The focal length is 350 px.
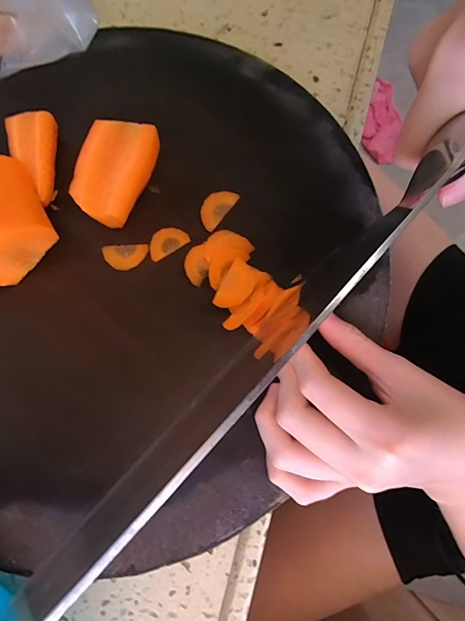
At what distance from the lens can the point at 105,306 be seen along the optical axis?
0.673 feet

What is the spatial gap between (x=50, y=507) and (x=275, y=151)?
9.50 inches

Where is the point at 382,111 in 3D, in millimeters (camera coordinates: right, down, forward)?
(540, -717, 1268)

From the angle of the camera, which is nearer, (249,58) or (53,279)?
(53,279)

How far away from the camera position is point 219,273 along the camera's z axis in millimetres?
201

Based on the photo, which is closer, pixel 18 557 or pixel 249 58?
pixel 18 557

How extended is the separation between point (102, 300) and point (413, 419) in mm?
172

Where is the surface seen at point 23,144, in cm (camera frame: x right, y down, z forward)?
(-12.7, -10.1, 21.3)

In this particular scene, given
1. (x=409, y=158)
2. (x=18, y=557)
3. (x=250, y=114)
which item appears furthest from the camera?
(x=250, y=114)

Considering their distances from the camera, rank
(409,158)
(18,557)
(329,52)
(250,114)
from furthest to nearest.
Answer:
(329,52), (250,114), (18,557), (409,158)

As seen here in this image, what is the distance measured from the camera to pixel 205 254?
0.203 metres

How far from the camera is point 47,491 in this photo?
182 mm

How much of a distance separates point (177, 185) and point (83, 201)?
2.25 inches

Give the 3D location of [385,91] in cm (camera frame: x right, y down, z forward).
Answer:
(54.7, -78.1, 125.6)

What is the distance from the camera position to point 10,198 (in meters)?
0.190

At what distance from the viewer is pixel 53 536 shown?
0.175 m

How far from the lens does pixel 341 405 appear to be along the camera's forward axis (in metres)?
0.153

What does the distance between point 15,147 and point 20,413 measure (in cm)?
15.9

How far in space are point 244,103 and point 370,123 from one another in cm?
127.3

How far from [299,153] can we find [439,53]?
0.365ft

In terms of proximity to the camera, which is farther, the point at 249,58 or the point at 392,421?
the point at 249,58

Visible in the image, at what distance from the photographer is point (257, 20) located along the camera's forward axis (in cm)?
30.5

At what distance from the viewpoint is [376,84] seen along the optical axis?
126.3 centimetres
